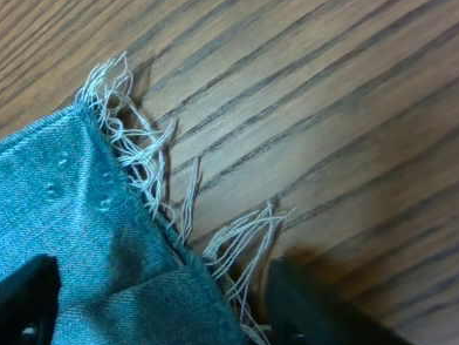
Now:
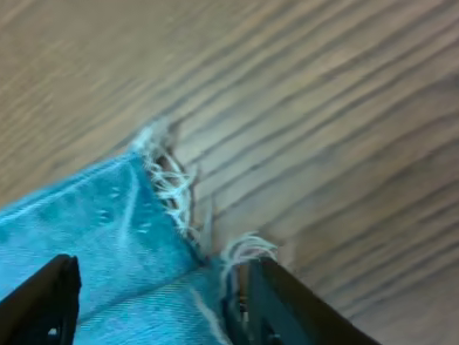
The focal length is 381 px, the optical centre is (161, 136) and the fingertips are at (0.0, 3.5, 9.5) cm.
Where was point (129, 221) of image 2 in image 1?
[83, 196]
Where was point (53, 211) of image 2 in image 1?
out of view
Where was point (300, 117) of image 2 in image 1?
[318, 47]
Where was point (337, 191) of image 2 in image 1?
[372, 150]
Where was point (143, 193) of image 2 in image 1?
[99, 157]
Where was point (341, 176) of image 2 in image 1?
[377, 127]
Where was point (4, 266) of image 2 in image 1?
out of view
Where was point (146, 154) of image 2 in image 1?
[101, 104]
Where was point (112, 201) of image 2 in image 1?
[60, 169]
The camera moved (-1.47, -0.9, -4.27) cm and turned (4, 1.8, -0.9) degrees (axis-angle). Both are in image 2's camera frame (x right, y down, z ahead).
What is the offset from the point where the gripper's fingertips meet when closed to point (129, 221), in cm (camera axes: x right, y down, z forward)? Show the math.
In image 1: (83, 196)
Lens distortion: small
With the camera's turn undone = (83, 196) rotated by (-4, -1.8, 0.9) degrees = (68, 223)
Shift in x = 68 - 129 = -61 px
Pixels from centre = 68 - 161 = -93 px
Depth = (focal length × move right - pixels from centre × move ahead) / shift = (381 × (-1.47) - (-93) × (-4.27)) / (-61) = (-560.07 - 397.11) / (-61) = -957.18 / (-61) = 15.7 cm
Right of the camera = (x - centre x) × depth / focal length = (129 - 161) × 15.7 / 381 = -1.3 cm
Down from the camera = (y - centre y) × depth / focal length = (221 - 136) × 15.7 / 381 = 3.5 cm
From the fingertips = (right, down, depth) - fingertips = (-1.3, 3.5, 15.7) - (0.0, 3.5, 9.5) = (-1.3, 0.0, 6.2) cm
Is that point where the fingertips would close? no
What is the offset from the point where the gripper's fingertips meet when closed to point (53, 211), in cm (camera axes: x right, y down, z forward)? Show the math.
In image 1: out of view, so can't triangulate
Depth ≈ 16.4 cm
Right of the camera = (x - centre x) × depth / focal length = (53 - 161) × 16.4 / 381 = -4.6 cm
Down from the camera = (y - centre y) × depth / focal length = (211 - 136) × 16.4 / 381 = 3.2 cm
From the fingertips = (right, down, depth) - fingertips = (-4.6, 3.2, 16.4) - (0.0, 3.5, 9.5) = (-4.6, -0.3, 6.9) cm
Is that point where the fingertips would close? no
